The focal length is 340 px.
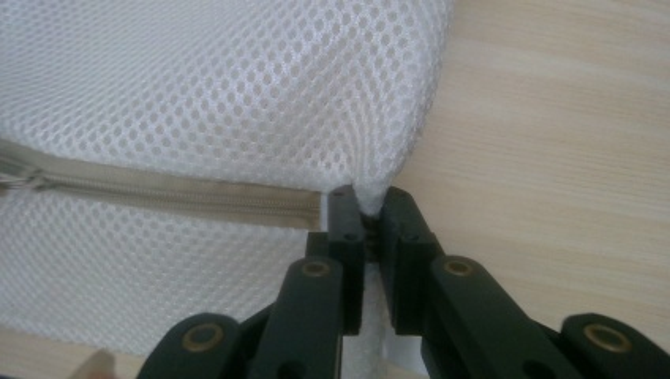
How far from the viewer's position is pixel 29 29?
5.40 inches

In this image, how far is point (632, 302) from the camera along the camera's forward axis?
155 mm

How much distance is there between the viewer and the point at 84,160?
0.375 ft

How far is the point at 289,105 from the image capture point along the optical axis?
10.5cm

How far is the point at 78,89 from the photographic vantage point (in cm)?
12.1

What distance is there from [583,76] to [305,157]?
0.13 m

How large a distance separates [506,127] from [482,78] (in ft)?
0.08

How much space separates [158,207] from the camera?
119 millimetres

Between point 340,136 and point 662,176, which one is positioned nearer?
point 340,136

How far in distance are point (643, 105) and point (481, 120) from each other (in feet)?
0.23

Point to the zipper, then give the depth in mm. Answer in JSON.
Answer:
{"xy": [157, 193], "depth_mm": 119}

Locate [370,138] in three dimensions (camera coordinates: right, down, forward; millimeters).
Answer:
(10, -15, 100)

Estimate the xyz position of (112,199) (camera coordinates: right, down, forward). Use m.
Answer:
(-0.078, 0.004, 0.121)

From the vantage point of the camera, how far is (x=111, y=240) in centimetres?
12.1

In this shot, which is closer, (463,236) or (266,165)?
(266,165)

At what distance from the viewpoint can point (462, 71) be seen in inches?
6.01

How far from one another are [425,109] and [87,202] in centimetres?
11.9
